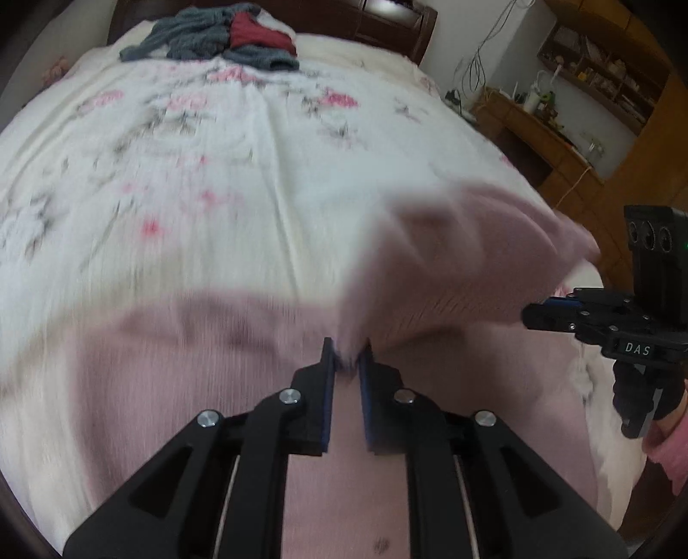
Between the spot at (357, 463) and the spot at (314, 251), which is further from where the shot was taken? Answer in a sentence.
Answer:
It's the spot at (314, 251).
What depth does the camera see the pink garment located at (214, 369) at? Tell me briefly. It may not be in the frame, in which case answer "null".
Answer:
Maybe 14.2 centimeters.
Can the camera see the bed right now?
Answer:
yes
